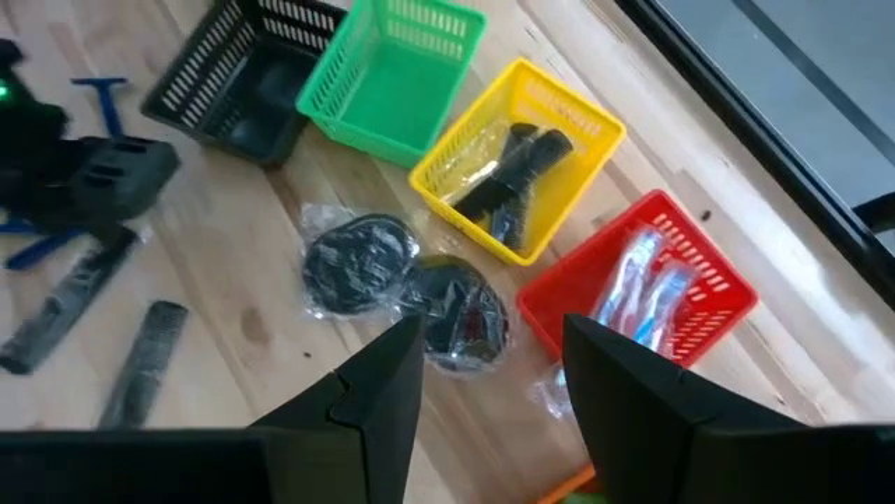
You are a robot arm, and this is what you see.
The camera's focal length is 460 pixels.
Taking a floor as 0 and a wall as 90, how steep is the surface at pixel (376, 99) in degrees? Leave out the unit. 0
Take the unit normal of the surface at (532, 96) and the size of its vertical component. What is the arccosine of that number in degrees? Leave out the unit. 76
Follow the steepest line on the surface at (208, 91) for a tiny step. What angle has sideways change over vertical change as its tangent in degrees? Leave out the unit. 12
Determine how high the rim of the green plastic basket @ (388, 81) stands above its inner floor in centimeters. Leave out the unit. 5.5
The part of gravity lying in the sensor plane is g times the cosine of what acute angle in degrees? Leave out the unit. 72
